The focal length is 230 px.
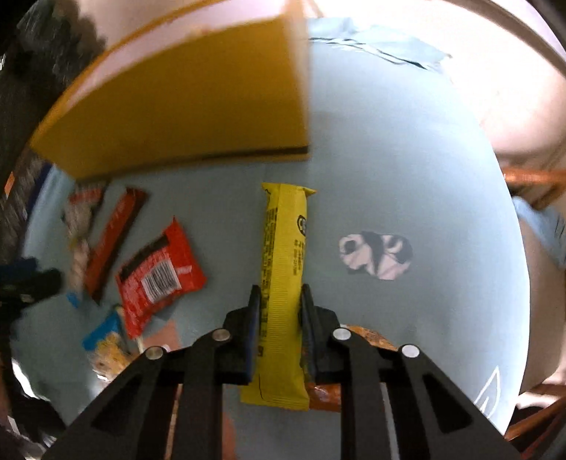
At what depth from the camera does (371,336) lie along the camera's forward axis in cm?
11.8

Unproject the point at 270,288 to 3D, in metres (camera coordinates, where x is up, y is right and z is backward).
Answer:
(-0.029, -0.006, -0.110)

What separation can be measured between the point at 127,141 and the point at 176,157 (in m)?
0.051

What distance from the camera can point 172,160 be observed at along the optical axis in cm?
18.5

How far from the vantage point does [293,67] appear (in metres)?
0.098

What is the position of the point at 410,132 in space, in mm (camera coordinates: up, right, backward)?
(91, 117, -171)

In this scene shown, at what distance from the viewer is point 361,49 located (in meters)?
0.238

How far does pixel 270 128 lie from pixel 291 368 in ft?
0.486

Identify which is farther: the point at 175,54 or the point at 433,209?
the point at 433,209

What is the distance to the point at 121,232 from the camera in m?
0.179

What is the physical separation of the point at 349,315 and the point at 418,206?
9.4 centimetres

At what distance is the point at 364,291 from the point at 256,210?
95 mm

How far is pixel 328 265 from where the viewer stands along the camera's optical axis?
0.145 m

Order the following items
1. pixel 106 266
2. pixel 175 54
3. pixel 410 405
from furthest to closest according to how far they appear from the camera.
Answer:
1. pixel 106 266
2. pixel 175 54
3. pixel 410 405

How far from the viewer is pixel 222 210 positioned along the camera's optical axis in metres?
0.174

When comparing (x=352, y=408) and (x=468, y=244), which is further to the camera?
(x=468, y=244)

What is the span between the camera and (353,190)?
0.161 metres

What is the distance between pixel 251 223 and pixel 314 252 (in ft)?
0.166

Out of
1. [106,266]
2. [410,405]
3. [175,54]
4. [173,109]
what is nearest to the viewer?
[410,405]

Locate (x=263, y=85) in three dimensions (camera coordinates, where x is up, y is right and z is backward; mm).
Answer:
(83, -11, -111)

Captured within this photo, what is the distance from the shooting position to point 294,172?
17.5 cm

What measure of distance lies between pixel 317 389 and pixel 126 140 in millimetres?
231

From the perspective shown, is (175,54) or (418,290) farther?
(418,290)
